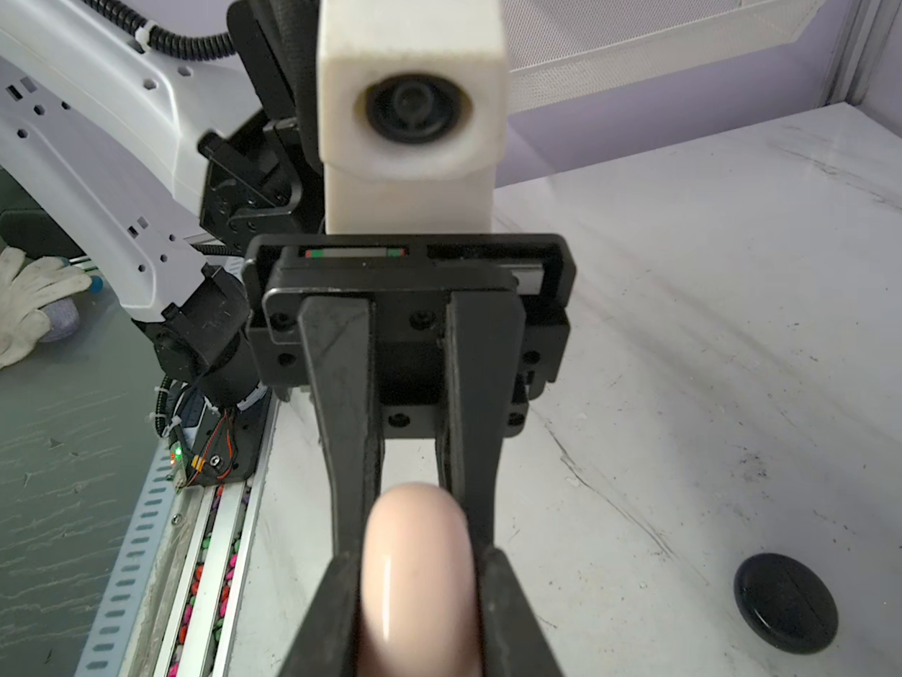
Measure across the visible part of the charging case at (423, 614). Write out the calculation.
Real size ≈ 1.9 cm
Edges: (359, 613), (478, 616)
Size in the image = √((478 - 359)² + (616 - 613)²) = 119 px
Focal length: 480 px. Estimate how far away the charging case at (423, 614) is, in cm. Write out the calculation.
Depth = focal length · real size / size in the image = 480 · 1.9 / 119 = 7.7 cm
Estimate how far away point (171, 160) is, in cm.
24.2
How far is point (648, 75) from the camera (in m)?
0.483
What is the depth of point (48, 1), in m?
0.229
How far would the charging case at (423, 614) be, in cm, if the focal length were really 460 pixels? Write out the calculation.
Depth = focal length · real size / size in the image = 460 · 1.9 / 119 = 7.3 cm
